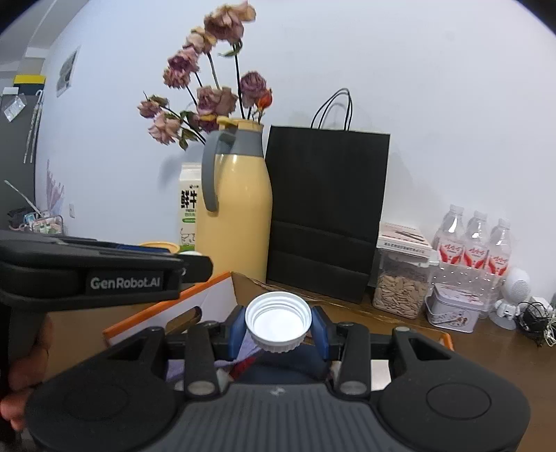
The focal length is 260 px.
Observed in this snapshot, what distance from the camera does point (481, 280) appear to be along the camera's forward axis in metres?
0.425

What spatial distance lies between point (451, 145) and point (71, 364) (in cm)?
77.2

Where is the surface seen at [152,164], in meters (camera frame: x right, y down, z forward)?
(-0.446, -0.307, 0.805)

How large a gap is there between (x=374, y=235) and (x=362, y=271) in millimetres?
72

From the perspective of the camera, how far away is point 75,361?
0.232 meters

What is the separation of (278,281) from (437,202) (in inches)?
15.69

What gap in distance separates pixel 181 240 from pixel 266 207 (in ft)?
0.788

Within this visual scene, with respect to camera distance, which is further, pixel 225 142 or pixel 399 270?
pixel 399 270

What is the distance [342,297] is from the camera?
1.641 ft

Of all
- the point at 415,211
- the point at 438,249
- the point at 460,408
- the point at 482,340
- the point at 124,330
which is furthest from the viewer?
the point at 415,211

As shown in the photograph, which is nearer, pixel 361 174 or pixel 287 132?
pixel 361 174

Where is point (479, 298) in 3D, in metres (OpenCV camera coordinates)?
(0.405, 0.095, 0.397)

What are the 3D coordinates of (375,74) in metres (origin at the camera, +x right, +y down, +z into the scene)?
(0.224, -0.408, 0.462)

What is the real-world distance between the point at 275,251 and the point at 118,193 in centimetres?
80.8

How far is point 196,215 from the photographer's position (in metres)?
0.441

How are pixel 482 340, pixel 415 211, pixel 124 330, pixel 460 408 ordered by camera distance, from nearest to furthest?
pixel 460 408, pixel 124 330, pixel 482 340, pixel 415 211

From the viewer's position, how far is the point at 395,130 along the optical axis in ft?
1.591

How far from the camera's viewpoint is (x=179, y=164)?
752 mm

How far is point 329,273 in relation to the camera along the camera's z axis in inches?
19.80

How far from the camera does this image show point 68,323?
0.295 m

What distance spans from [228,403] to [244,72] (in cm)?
75.7

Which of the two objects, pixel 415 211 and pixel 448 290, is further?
pixel 415 211

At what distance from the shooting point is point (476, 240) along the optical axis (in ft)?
1.432
